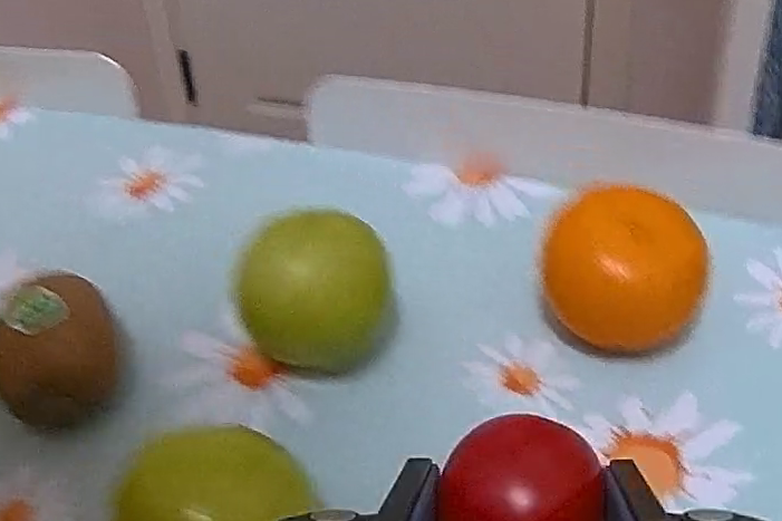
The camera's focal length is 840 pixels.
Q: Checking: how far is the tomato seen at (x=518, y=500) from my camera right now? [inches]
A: Depth: 5.1 in.
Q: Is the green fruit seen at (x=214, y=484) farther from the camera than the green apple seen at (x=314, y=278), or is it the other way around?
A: The green apple, it's more distant.
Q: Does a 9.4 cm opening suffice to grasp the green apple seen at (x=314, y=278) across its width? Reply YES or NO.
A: YES
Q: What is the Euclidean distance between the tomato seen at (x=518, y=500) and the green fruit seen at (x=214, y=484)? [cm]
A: About 8.9 cm apart.
